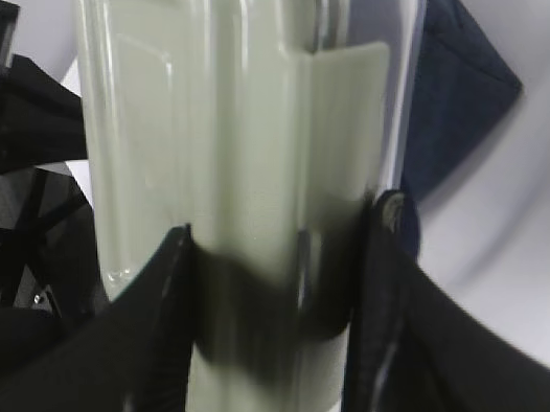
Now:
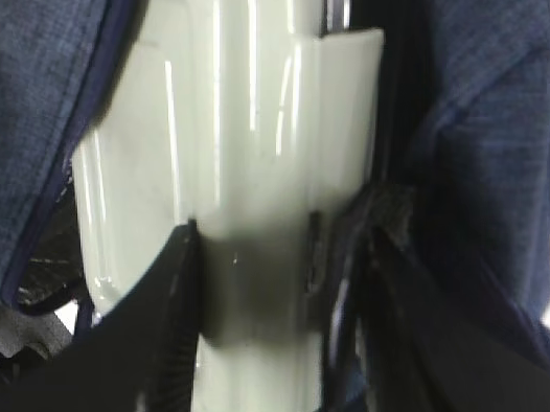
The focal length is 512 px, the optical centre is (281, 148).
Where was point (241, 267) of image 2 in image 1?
moved
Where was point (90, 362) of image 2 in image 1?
on the gripper
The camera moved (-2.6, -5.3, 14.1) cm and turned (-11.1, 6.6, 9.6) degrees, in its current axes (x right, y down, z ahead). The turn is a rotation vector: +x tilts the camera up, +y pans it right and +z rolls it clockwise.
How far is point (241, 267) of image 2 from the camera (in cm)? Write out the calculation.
Same point in image 1: it moved, so can't triangulate
Depth ≈ 10.7 cm
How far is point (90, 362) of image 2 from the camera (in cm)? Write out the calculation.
Same point in image 1: it moves with the camera, so can't triangulate
Depth ≈ 7.1 cm
